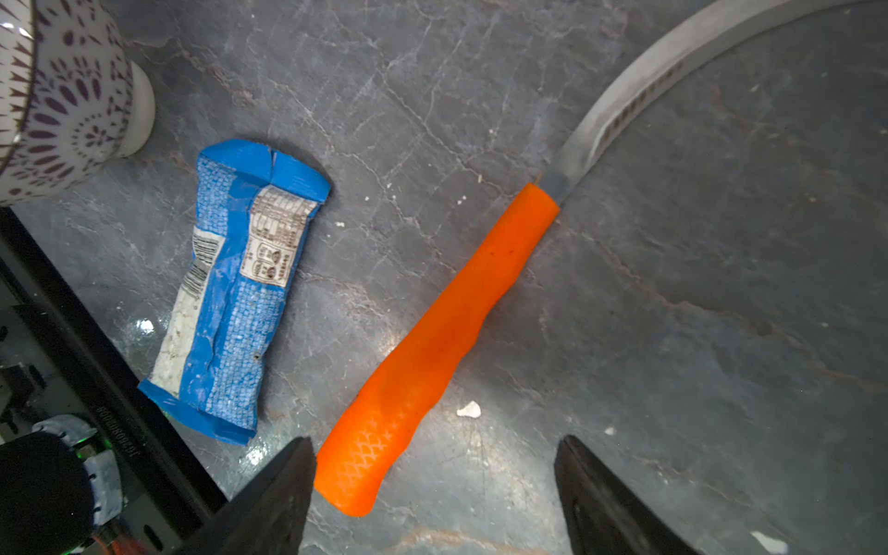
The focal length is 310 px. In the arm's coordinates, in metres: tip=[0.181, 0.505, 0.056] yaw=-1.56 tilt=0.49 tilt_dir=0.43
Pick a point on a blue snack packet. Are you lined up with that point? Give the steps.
Blue snack packet: at (263, 193)
Where the gripper would land: (458, 399)
Error right in the picture ≈ -0.082 m
Error up in the picture ≈ 0.083 m
Picture right, in the arm's axes = (cos(yaw), sin(yaw)) = (cos(-1.56), sin(-1.56)) = (0.011, -1.000)
Picture up, in the arm's axes = (-sin(yaw), cos(yaw)) = (1.000, 0.011)
Move = error right × picture right + error up × picture up = -0.082 × (0.011, -1.000) + 0.083 × (1.000, 0.011) = (0.082, 0.083) m
New position = tip + move = (0.181, 0.505) + (0.082, 0.083) = (0.263, 0.588) m
Distance to move = √(0.082² + 0.083²) = 0.117 m
Lined up (within 0.02 m)? 0.117 ≥ 0.02, so no
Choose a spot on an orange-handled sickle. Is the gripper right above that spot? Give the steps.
Orange-handled sickle: at (371, 434)
Where the gripper would land: (458, 399)
Error right in the picture ≈ -0.031 m
Error up in the picture ≈ -0.009 m
Picture right, in the arm's axes = (cos(yaw), sin(yaw)) = (cos(-1.56), sin(-1.56)) = (0.011, -1.000)
Picture up, in the arm's axes = (-sin(yaw), cos(yaw)) = (1.000, 0.011)
Move = error right × picture right + error up × picture up = -0.031 × (0.011, -1.000) + (-0.009) × (1.000, 0.011) = (-0.009, 0.031) m
New position = tip + move = (0.181, 0.505) + (-0.009, 0.031) = (0.172, 0.536) m
Distance to move = √((-0.009)² + 0.031²) = 0.032 m
Lined up (within 0.02 m)? 0.032 ≥ 0.02, so no
